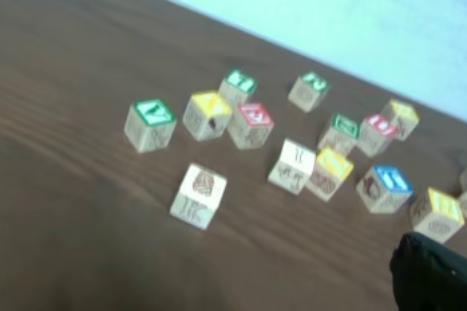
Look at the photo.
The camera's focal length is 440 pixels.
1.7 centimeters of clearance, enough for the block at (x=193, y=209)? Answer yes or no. No
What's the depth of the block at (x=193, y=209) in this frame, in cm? Approx. 31.4 centimeters
